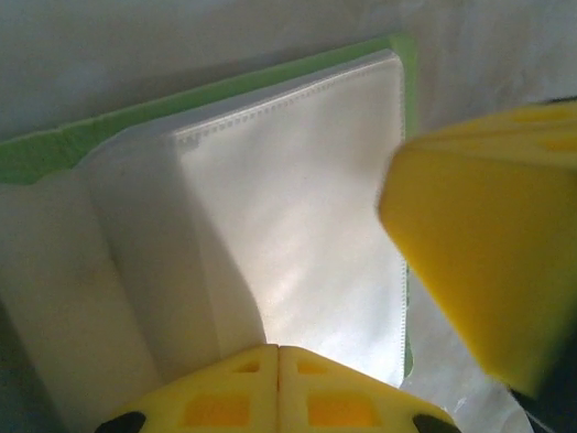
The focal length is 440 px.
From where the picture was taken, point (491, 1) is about 0.11 metres away.
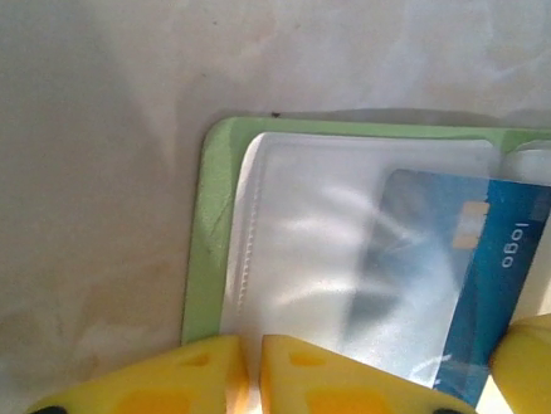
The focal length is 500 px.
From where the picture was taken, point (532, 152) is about 0.12 metres away.
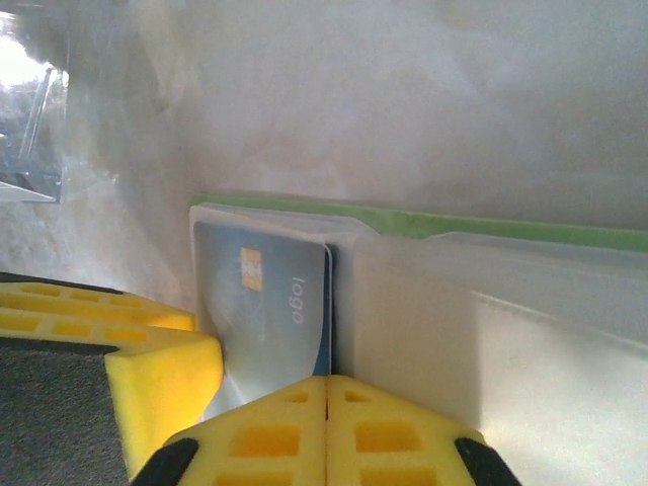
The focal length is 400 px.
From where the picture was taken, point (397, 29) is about 0.07 metres away.
